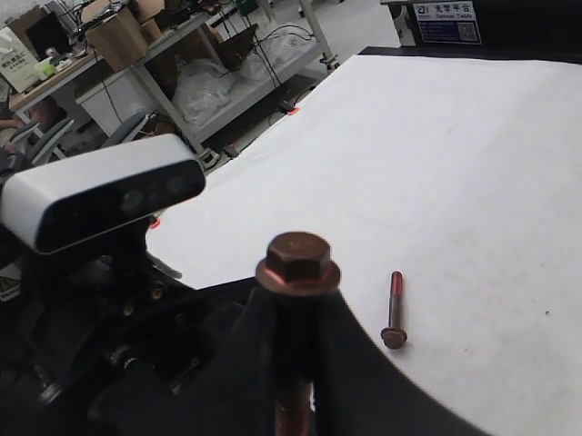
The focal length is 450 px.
The range from the camera to the point at [425, 339] is 35 centimeters.
Comparing the point at [329, 100] with the point at [185, 357], the object at greater depth is the point at [329, 100].
Relative to the camera, the point at [502, 143] sits at a depth of 47 centimeters.
The point at [323, 73] appears at a camera distance of 263 centimeters.
The point at [225, 56] and the point at [53, 262] differ in depth, and the closer of them is the point at [53, 262].
Measured in 3D, the distance from the point at [225, 56] to the point at [425, 339] is 264 centimeters.
